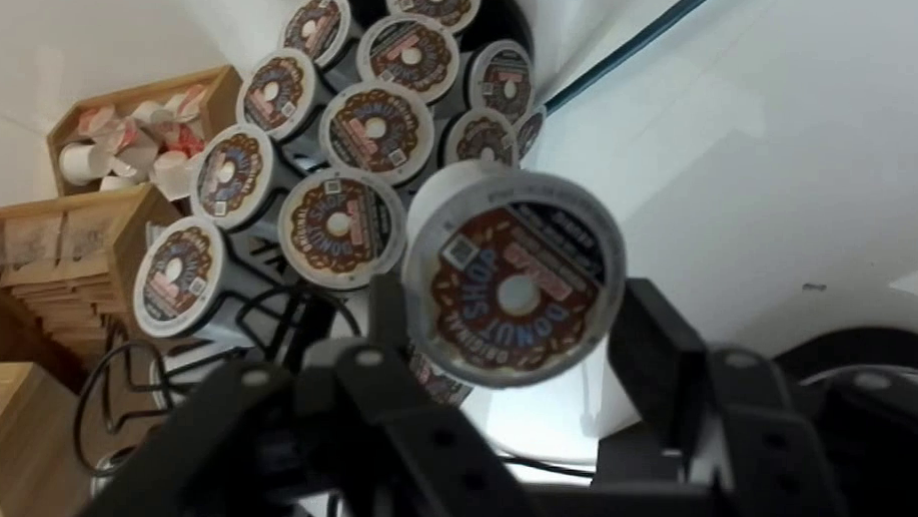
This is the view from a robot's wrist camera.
> Would you say the coffee pod at (x=514, y=273) is wider than 10cm? Format: JSON
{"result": false}
